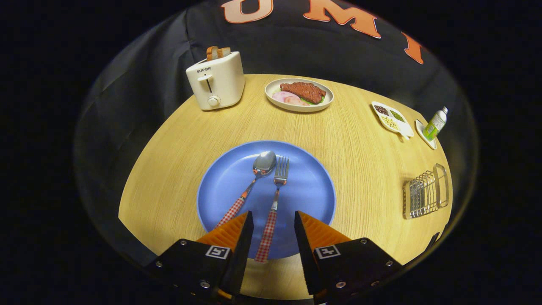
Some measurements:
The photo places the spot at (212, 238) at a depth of 0.086 metres.
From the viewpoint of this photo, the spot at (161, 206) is 0.198 metres away.
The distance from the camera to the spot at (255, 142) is 0.243 metres.
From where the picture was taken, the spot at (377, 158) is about 0.252 metres away.
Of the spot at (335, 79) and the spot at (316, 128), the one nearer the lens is the spot at (316, 128).
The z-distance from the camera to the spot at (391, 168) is 0.234 metres.
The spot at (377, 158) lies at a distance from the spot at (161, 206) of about 0.484 metres.
